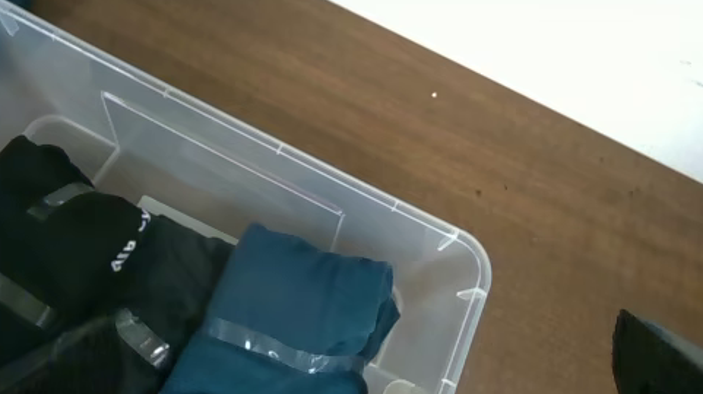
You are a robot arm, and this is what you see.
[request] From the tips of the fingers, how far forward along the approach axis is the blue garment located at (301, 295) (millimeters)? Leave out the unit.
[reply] 183
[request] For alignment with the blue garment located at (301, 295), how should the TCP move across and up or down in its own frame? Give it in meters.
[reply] left: 0.03, down: 0.14
